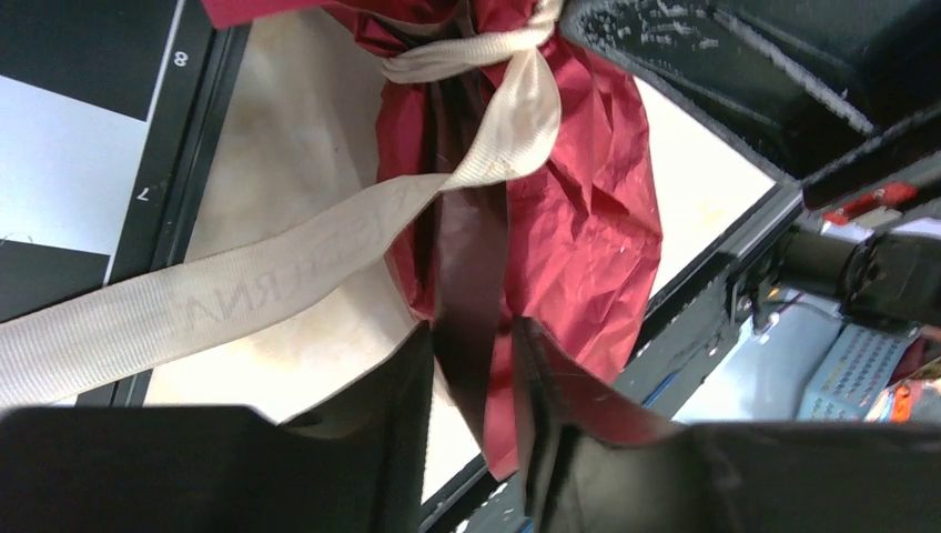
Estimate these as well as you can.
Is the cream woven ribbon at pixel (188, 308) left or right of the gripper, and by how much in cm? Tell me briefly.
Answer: Roughly 8.5 cm to the left.
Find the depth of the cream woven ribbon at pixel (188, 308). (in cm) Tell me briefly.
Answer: The cream woven ribbon at pixel (188, 308) sits about 14.0 cm away.
